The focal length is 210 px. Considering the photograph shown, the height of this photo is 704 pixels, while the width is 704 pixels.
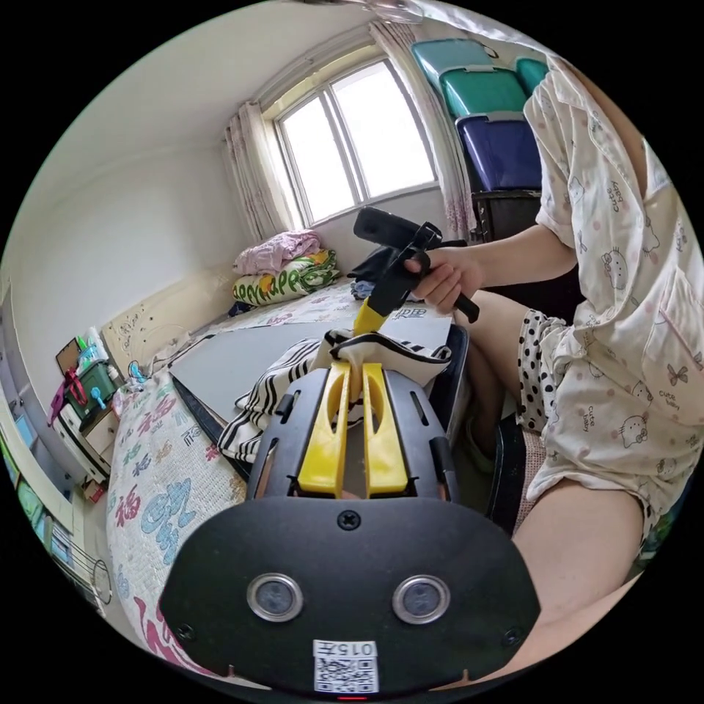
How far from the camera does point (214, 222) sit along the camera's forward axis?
2.093 m

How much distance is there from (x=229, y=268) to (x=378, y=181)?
7.112ft

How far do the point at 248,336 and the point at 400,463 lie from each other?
3.738 ft

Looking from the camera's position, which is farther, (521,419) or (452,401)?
(521,419)

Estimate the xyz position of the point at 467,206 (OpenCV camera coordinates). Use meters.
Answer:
(0.761, -1.017, 1.027)

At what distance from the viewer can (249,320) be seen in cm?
160.5

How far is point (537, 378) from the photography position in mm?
341

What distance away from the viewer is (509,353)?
16.64 inches

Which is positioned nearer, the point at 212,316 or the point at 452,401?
the point at 452,401

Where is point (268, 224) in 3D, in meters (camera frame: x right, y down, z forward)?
(-1.060, -1.668, 2.125)

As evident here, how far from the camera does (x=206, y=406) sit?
526 mm

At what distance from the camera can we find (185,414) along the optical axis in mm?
541

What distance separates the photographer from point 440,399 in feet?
1.012

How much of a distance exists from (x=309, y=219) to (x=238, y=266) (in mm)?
1064

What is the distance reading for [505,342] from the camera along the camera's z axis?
43.5 centimetres

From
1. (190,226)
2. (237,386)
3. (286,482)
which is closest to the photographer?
(286,482)

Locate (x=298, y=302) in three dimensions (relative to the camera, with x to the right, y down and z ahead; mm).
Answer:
(-452, -456, 1603)

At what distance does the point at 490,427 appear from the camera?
0.606 metres

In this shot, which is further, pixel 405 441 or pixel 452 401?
pixel 452 401

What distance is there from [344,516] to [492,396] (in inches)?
27.09

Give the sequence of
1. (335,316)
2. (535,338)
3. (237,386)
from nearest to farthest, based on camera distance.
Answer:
(535,338) → (237,386) → (335,316)

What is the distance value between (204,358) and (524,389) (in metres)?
1.412

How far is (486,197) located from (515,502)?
110.1 cm
